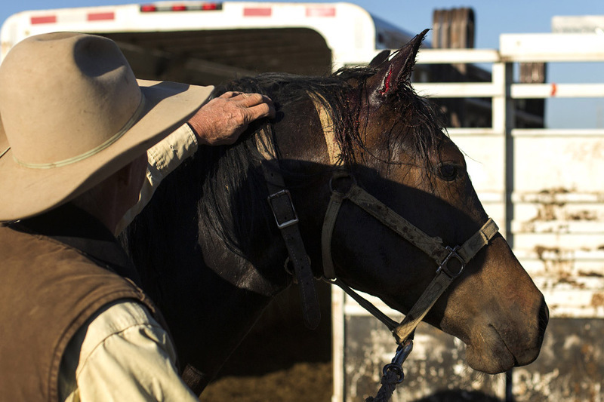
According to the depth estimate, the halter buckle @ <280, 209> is 5.0 feet from the camera.
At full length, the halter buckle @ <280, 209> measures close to 0.2 feet.
